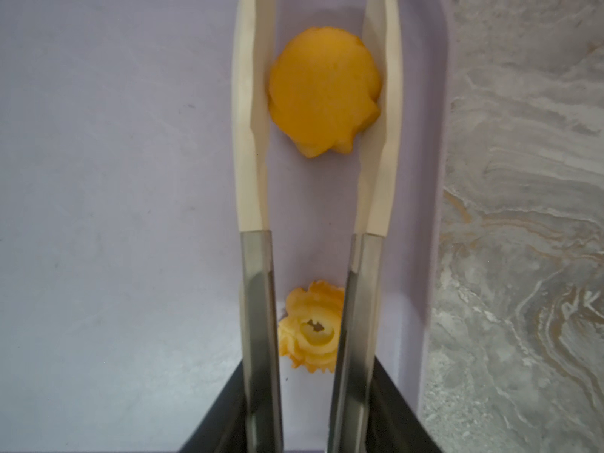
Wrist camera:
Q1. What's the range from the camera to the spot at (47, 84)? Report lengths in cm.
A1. 10.6 cm

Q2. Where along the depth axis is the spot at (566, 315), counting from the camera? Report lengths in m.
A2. 0.124 m

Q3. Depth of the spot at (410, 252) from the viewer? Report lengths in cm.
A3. 11.3 cm

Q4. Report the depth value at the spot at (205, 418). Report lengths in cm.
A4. 5.8 cm

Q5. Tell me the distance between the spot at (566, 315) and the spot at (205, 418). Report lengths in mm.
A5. 169 mm

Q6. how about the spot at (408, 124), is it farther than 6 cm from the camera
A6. yep

